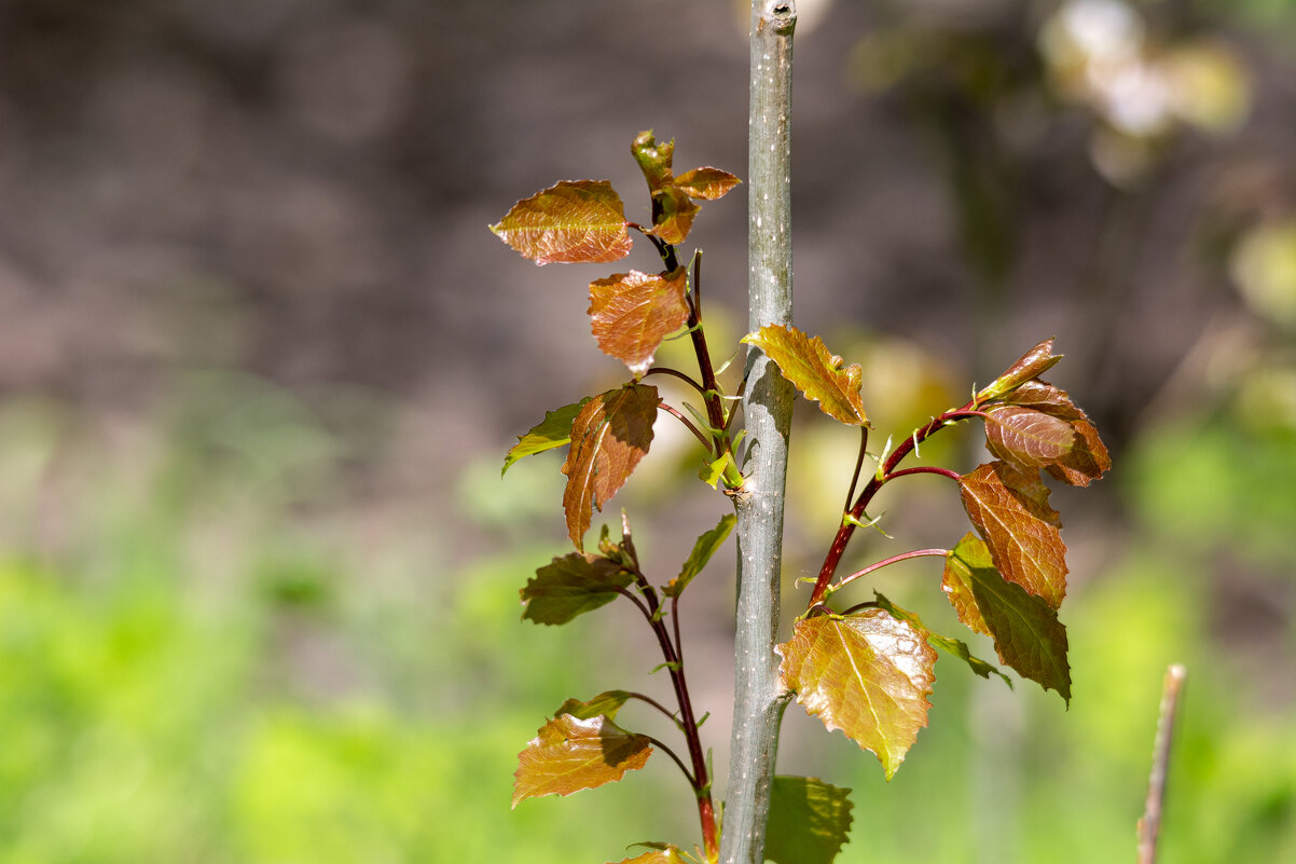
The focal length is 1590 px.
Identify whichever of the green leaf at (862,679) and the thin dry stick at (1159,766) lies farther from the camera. thin dry stick
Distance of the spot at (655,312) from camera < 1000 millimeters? yes
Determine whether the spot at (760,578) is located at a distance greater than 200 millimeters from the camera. yes
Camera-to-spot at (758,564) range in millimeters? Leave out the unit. 485
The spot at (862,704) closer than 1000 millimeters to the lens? yes
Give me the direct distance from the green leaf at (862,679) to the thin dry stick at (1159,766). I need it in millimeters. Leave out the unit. 148
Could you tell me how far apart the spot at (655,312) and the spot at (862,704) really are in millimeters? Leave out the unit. 128
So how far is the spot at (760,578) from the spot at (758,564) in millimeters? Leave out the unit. 4
